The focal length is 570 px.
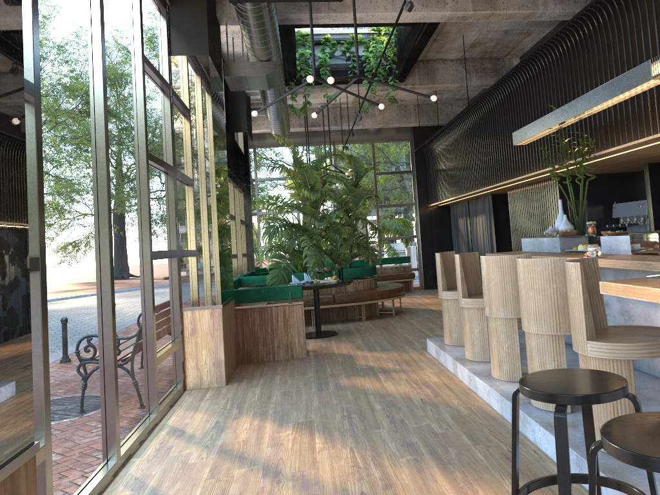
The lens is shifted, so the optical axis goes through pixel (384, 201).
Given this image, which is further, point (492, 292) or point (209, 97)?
point (209, 97)

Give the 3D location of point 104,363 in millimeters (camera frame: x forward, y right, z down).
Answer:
(3547, -1733, 1005)

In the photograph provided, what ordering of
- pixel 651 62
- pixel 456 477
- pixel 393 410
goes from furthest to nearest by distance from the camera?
pixel 393 410 > pixel 651 62 > pixel 456 477

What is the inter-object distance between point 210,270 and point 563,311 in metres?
3.48

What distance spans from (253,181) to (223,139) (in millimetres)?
3873

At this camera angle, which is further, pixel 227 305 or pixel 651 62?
pixel 227 305

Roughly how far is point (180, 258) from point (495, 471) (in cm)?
368

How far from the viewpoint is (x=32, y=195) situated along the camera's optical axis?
2660 millimetres

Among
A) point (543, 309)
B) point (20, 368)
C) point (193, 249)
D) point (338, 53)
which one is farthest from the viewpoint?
point (338, 53)

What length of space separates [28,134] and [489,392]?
11.3ft

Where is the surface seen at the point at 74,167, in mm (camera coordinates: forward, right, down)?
(3268, -1772, -197)

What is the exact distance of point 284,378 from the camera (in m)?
5.70

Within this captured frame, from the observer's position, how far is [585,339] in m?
2.95

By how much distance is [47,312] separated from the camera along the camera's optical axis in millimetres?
2689

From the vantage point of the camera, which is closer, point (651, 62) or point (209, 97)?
point (651, 62)

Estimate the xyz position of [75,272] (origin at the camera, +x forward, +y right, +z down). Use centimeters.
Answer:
(320, -172, 39)

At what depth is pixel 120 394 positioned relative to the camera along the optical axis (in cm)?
383

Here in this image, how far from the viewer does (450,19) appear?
7.11 meters

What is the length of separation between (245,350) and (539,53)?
5.05 m

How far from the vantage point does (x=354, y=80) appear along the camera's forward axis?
5472 mm

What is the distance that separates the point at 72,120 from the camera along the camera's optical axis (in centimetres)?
328

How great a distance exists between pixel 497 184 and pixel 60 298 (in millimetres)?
7077

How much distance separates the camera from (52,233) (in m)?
2.93
